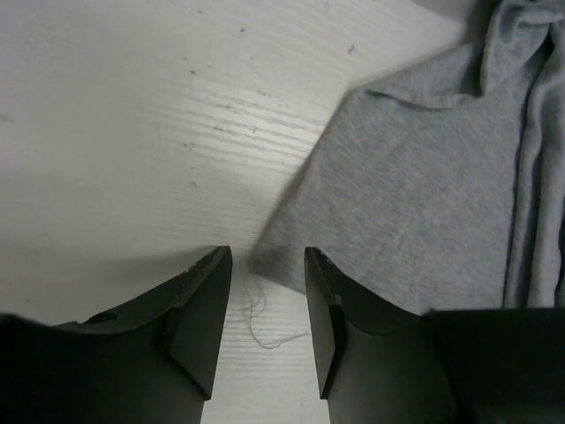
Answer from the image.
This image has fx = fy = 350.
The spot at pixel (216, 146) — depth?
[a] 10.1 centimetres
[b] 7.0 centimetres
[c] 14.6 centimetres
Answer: [c]
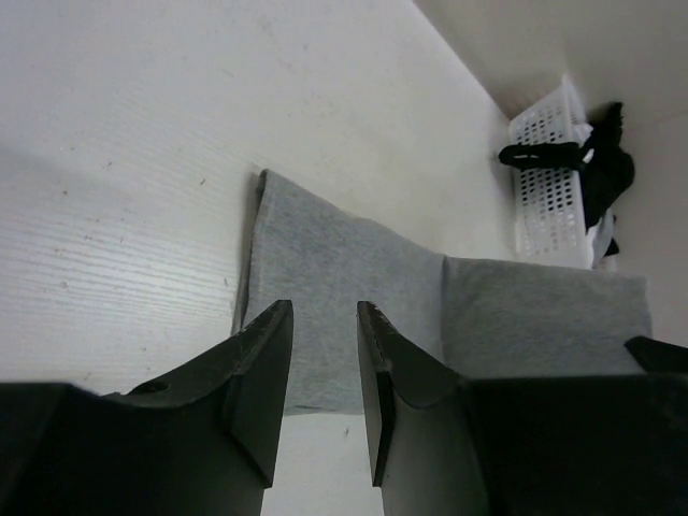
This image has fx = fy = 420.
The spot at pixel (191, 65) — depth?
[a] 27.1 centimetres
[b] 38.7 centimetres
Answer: [a]
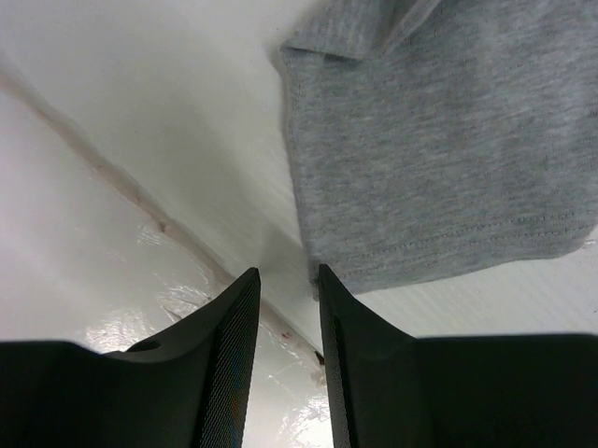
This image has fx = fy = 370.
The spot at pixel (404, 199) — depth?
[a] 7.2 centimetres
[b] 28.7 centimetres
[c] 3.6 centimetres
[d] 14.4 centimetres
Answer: [d]
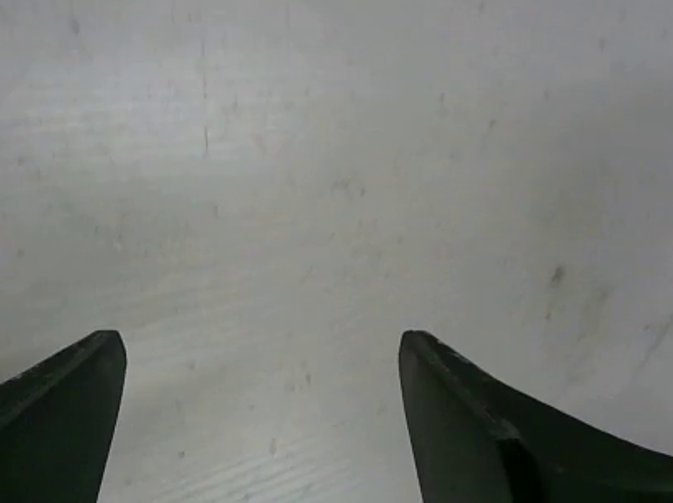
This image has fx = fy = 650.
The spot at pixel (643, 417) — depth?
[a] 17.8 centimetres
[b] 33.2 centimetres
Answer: [b]
